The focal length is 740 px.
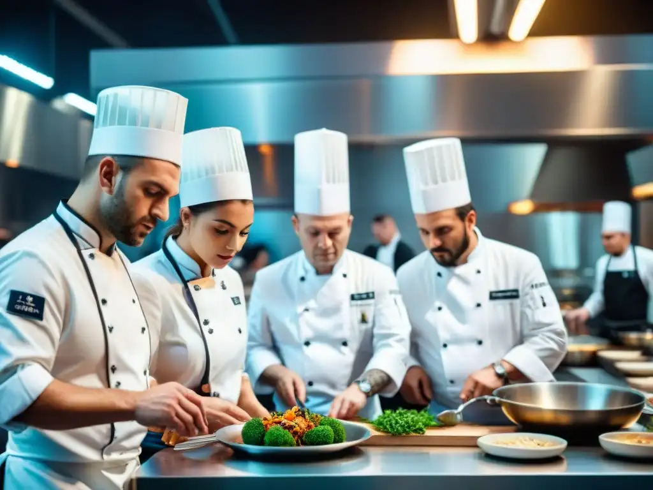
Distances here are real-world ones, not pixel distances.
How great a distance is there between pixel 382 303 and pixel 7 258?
5.33 feet

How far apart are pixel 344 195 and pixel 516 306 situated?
2.72 feet

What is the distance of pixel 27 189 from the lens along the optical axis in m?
5.41

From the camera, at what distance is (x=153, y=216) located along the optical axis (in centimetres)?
185

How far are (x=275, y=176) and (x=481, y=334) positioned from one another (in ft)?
6.36

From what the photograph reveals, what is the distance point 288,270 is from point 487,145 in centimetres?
204

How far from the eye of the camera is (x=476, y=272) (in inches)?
118

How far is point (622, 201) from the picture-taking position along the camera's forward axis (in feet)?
16.1

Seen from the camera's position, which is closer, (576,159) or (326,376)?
(326,376)

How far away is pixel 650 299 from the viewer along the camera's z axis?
5.39 metres

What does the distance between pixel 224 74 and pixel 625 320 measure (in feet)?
10.6

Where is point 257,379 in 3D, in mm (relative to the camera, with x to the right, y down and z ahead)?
(-263, 511, 2801)

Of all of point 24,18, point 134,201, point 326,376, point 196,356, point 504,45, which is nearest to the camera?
point 134,201

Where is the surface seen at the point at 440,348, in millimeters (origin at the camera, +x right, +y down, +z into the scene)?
(462, 418, 2990)

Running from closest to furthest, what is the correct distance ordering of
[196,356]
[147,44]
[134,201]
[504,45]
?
[134,201] < [196,356] < [504,45] < [147,44]

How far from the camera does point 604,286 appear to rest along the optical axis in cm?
516

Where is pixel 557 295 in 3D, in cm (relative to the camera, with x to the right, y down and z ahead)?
(162, 36, 517)

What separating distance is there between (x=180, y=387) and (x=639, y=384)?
2.20 metres

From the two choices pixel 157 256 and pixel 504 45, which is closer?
pixel 157 256

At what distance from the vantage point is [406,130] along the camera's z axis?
4.38 m

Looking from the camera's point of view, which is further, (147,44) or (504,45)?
(147,44)

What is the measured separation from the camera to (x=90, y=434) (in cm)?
178

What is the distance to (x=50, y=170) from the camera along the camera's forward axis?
18.3ft
